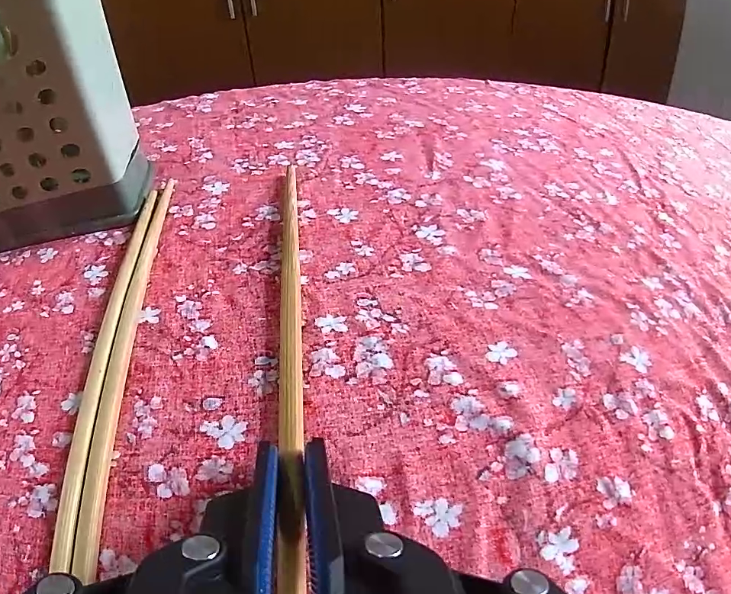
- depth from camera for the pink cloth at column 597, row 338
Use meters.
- The camera is 0.161 m from the pink cloth at column 597, row 338.
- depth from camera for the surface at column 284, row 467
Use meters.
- The camera is 0.119 m from the surface at column 284, row 467.
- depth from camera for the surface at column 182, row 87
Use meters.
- The camera is 1.196 m from the surface at column 182, row 87.
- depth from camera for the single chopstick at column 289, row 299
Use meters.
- The camera is 0.166 m from the single chopstick at column 289, row 299.
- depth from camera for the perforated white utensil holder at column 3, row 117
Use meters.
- The camera is 0.148 m from the perforated white utensil holder at column 3, row 117.
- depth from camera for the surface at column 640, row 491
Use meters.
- The camera is 0.120 m from the surface at column 640, row 491.
